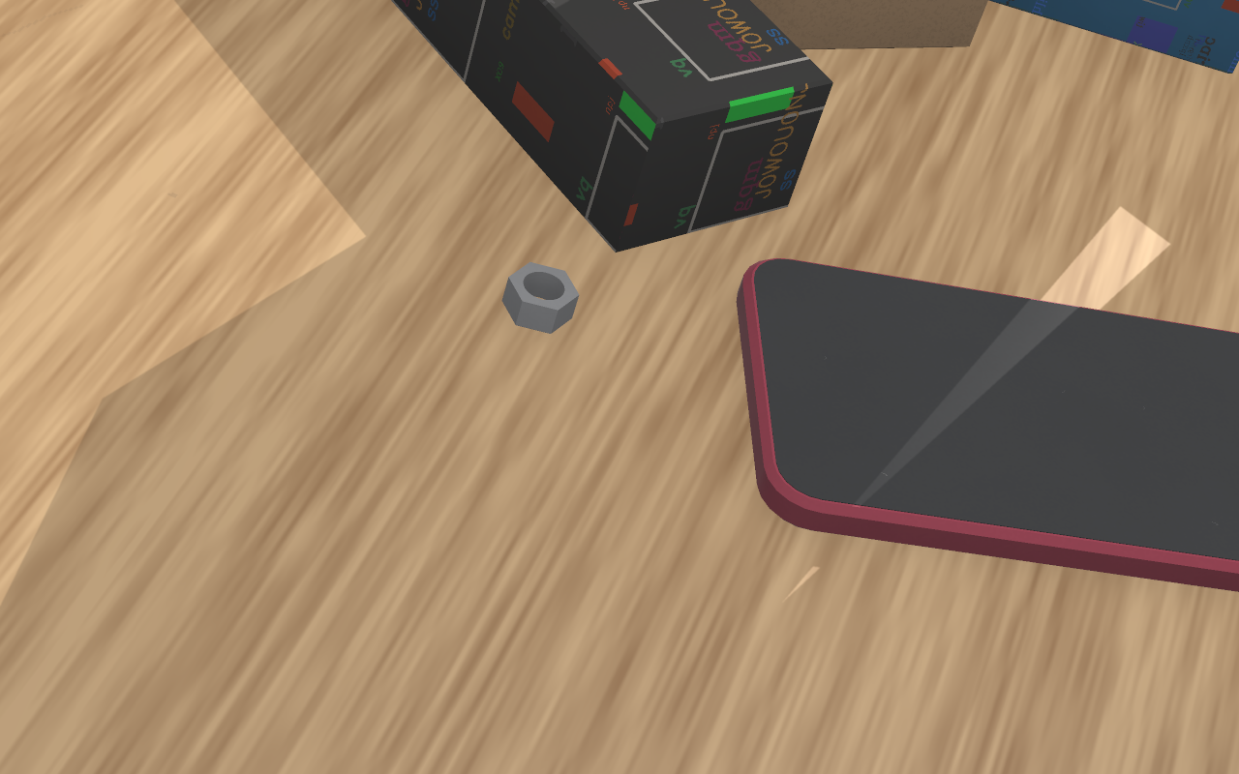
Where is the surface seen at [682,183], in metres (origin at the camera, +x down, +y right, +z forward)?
(-0.043, 0.013, 0.541)

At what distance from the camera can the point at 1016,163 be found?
0.607 meters

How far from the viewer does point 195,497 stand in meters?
0.464

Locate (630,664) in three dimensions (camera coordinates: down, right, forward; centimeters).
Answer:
(5.0, 0.2, 46.1)

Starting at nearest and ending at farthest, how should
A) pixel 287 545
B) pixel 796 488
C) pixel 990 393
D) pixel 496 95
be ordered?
pixel 287 545, pixel 796 488, pixel 990 393, pixel 496 95

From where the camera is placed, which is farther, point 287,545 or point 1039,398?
point 1039,398

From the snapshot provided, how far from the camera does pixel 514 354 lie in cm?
51.4

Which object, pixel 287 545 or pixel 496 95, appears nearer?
pixel 287 545

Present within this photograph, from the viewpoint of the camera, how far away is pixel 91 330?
0.490m

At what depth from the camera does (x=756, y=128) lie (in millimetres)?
543

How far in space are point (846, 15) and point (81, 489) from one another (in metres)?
0.242

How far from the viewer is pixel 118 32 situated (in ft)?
1.836

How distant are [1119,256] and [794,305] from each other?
0.317 ft

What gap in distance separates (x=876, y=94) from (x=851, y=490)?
0.149 m

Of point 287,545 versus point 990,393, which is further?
point 990,393

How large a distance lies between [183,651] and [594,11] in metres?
0.178

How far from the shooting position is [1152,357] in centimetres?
55.0

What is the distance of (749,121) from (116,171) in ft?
0.431

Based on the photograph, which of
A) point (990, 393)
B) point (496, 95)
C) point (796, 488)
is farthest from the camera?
point (496, 95)

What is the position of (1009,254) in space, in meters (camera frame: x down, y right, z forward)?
(-0.030, 0.088, 0.579)

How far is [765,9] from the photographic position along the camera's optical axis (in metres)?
0.605

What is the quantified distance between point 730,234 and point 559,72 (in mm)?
52

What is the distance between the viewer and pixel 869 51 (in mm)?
627
